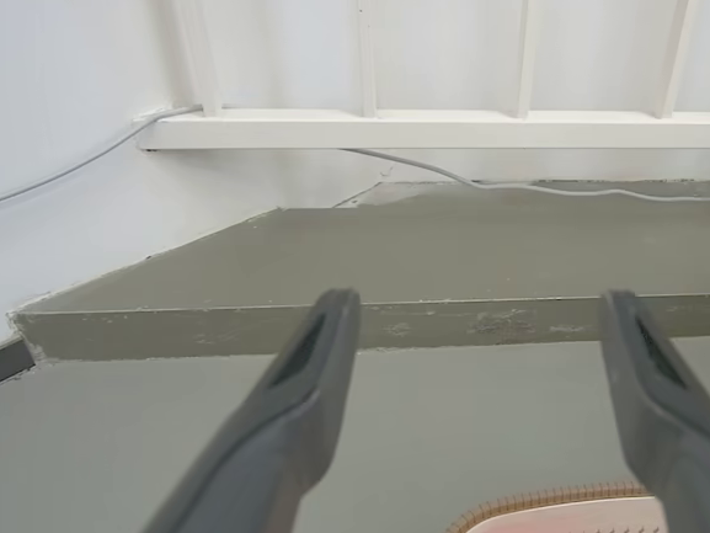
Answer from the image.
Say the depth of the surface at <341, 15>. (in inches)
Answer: Roughly 34.8 inches from the viewpoint.
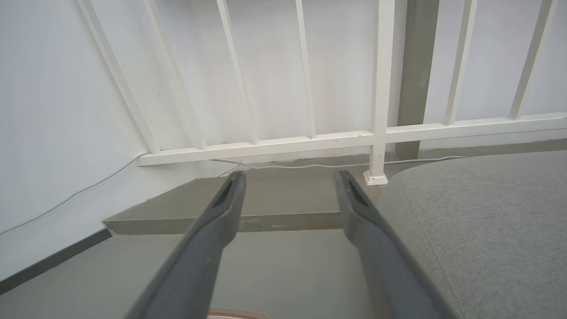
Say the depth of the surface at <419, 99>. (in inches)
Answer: Roughly 31.7 inches from the viewpoint.
